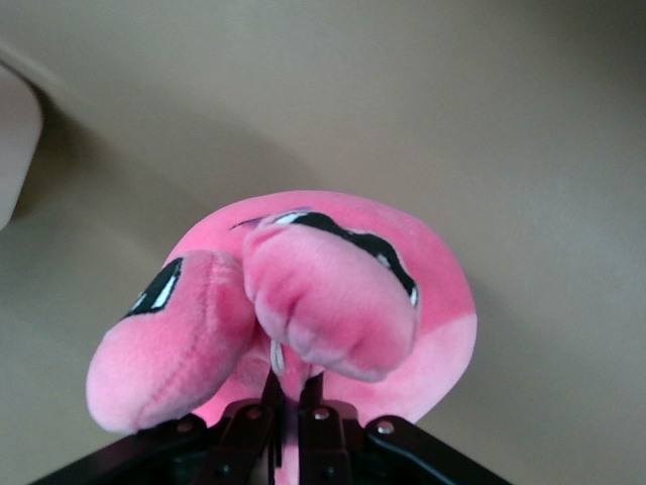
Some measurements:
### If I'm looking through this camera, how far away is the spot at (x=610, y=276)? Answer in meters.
0.403 meters

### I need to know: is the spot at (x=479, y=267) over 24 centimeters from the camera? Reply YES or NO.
YES

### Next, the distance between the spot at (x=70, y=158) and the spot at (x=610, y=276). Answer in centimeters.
58.9 centimeters

